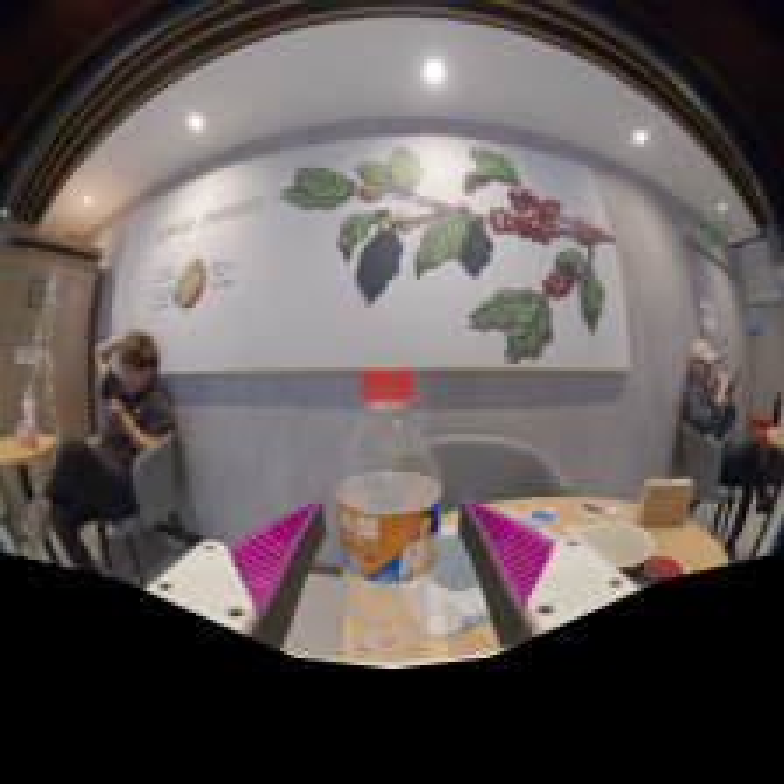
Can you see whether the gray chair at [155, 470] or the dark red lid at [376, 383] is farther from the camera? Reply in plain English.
Of the gray chair at [155, 470] and the dark red lid at [376, 383], the more distant from the viewpoint is the gray chair.
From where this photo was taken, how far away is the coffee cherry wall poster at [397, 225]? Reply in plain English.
The coffee cherry wall poster at [397, 225] sits 119.1 centimetres from the camera.
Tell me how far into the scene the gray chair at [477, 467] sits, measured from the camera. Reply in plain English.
The depth at the gray chair at [477, 467] is 107.4 centimetres.
